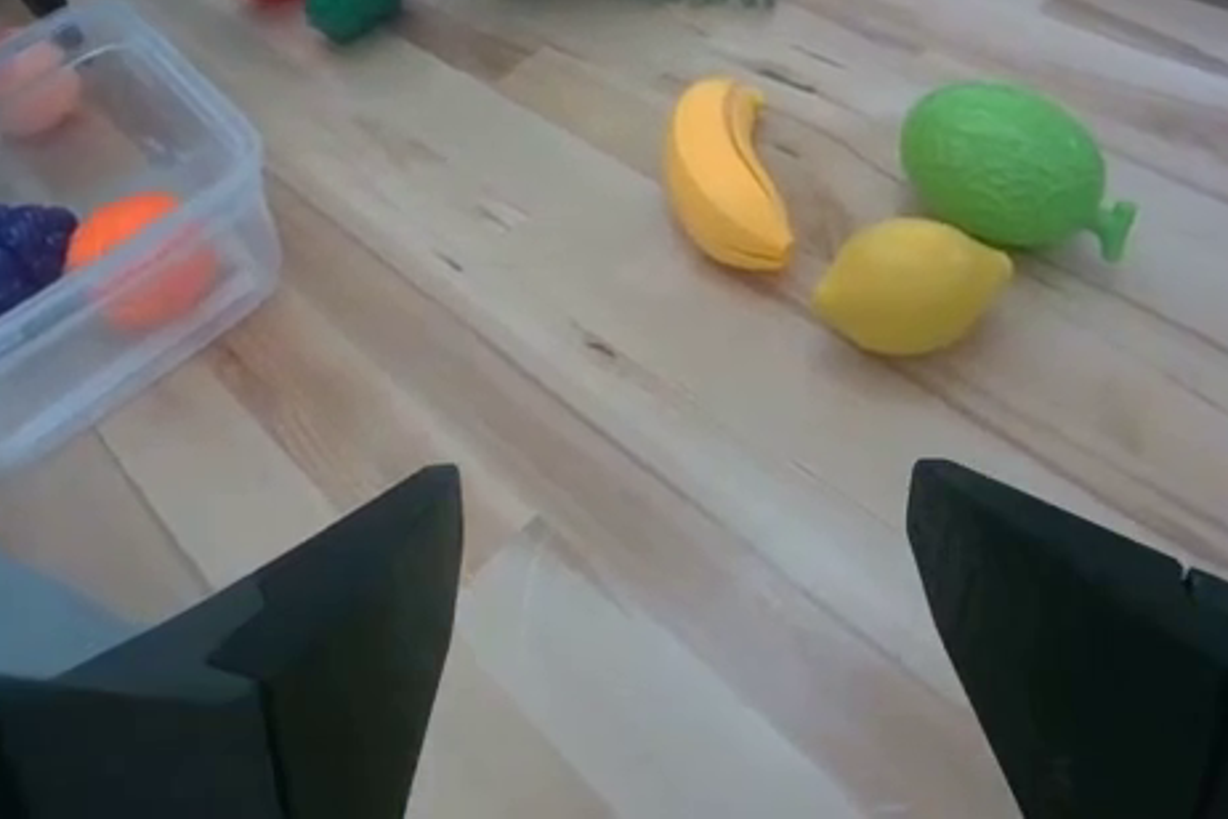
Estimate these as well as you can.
3 centimetres of clearance, enough for the yellow fruit at pixel (913, 283)? (Y/N)
N.

Roughly how far is the lime-green fruit at pixel (1003, 158) from the orange fruit at pixel (158, 291) in the actual scene? Use cm.
Close to 28.6 centimetres.

Give me the range from the camera to the lime-green fruit at pixel (1003, 158). Use cm.
27.9 centimetres or so.

How far back from the lens is the orange fruit at pixel (158, 291)? Use cm.
29.4 centimetres.

